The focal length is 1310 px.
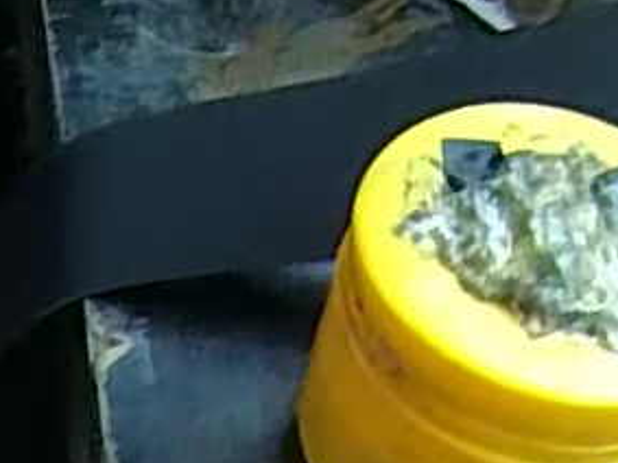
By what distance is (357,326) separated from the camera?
30.9cm

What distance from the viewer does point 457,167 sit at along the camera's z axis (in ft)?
1.05

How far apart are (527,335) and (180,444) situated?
12.1 centimetres

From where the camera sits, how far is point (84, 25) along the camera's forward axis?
1.553 feet

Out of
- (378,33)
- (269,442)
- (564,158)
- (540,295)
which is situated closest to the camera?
(540,295)

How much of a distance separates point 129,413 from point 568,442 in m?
0.13

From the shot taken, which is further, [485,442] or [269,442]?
[269,442]

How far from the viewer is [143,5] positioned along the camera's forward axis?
1.590 feet

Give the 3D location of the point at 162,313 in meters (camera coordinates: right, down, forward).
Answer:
(-0.044, 0.025, 0.395)

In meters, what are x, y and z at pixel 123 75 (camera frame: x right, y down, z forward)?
(-0.066, -0.056, 0.463)

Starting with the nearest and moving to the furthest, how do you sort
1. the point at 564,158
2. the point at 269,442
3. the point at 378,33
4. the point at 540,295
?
the point at 540,295, the point at 564,158, the point at 269,442, the point at 378,33

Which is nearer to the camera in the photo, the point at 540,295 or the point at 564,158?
the point at 540,295

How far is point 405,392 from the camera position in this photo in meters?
0.30

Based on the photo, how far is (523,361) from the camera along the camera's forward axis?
0.29 meters

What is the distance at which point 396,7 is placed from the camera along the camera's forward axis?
1.651ft

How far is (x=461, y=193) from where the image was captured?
31.2 cm

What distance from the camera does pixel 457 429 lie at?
0.30 metres

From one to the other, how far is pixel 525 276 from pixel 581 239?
0.02 meters

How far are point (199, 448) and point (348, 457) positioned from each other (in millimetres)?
57

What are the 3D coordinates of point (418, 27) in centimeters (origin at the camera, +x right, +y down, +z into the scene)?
(4.1, -7.8, 50.4)

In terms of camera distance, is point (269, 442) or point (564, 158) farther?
point (269, 442)

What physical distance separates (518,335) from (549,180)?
0.05 metres

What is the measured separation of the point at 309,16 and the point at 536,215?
0.685 feet
